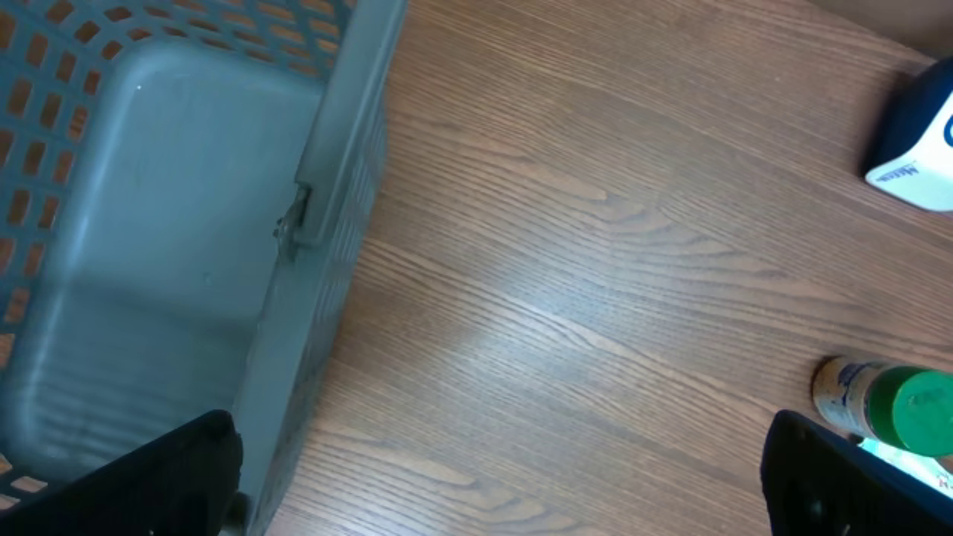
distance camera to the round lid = 36.4 centimetres
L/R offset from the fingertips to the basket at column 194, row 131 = 24.1 centimetres left
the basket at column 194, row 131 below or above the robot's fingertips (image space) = Above
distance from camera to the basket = 40.6 centimetres
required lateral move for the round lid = Right
